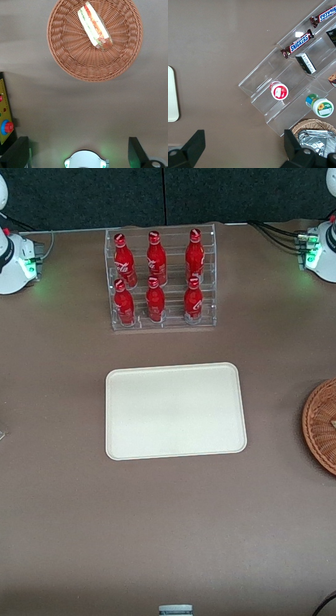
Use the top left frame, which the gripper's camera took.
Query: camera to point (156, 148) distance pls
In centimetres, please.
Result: Roughly 71.1 centimetres
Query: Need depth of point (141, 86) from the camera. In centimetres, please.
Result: Roughly 61.8 centimetres
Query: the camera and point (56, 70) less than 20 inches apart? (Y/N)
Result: N
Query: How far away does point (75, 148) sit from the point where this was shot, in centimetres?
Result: Roughly 75.0 centimetres
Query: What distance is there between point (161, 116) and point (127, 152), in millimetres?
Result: Roughly 222 millimetres
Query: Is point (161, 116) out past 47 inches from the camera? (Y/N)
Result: N
